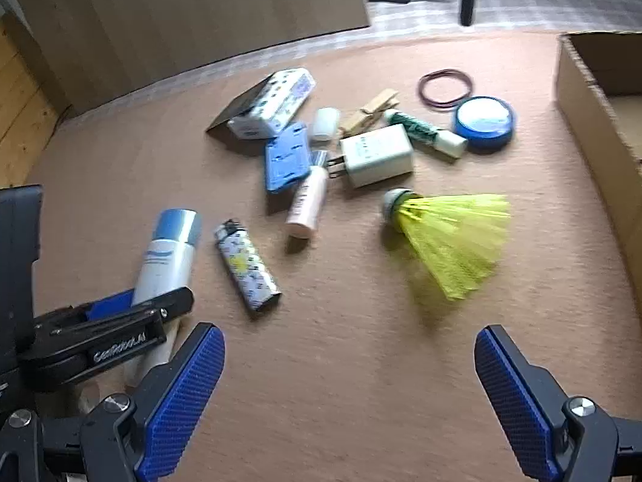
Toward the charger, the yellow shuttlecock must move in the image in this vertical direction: up.
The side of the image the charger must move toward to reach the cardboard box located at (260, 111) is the left.
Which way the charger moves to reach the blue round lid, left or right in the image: right.
